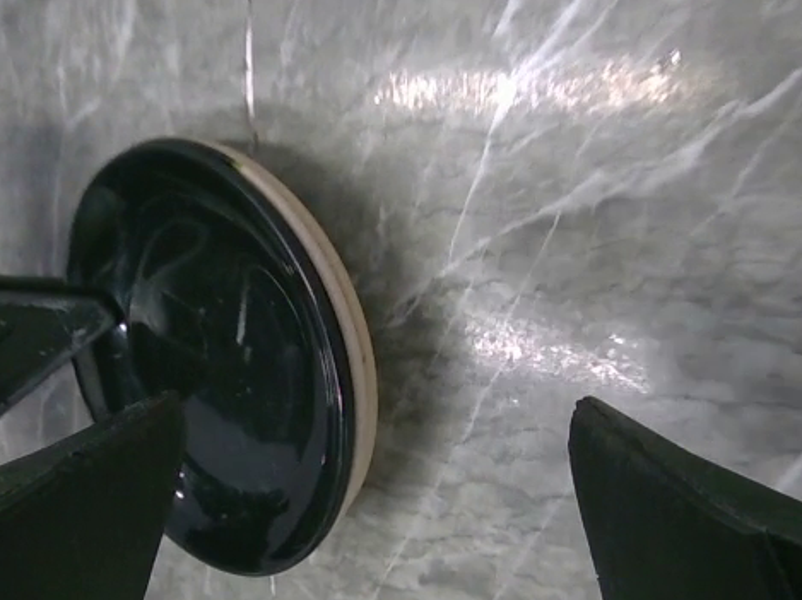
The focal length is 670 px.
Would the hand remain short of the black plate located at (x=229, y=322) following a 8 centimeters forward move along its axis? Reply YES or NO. NO
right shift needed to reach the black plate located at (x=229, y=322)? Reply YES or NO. NO
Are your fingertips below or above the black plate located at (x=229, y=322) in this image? below
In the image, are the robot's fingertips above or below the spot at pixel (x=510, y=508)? above
